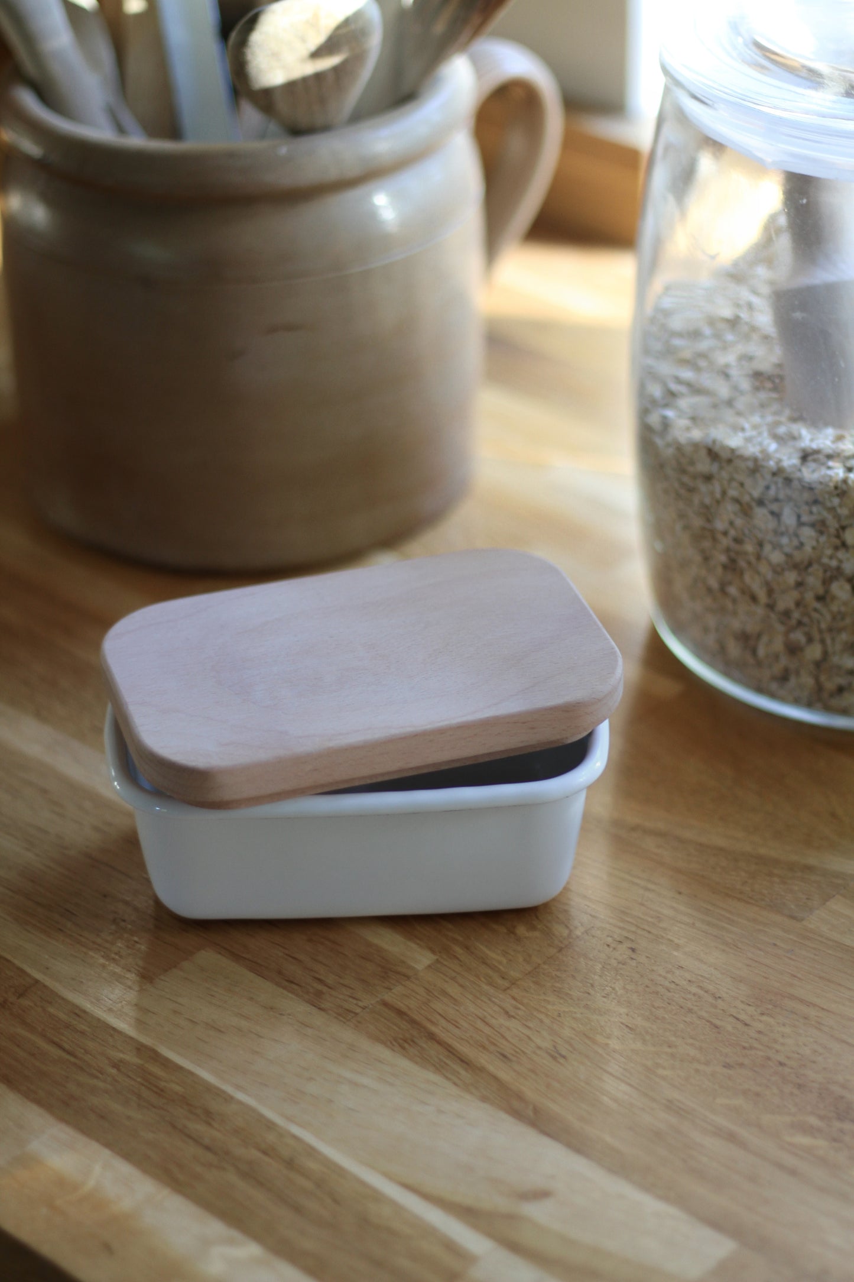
The estimated width of the crock handle at x=520, y=139 is 0.026 metres.
In real life, the wooden lid at x=359, y=677 is about 0.161 metres long.
In this photo, of the wooden lid at x=359, y=677 and the crock handle at x=520, y=139, the more distant one is the crock handle.
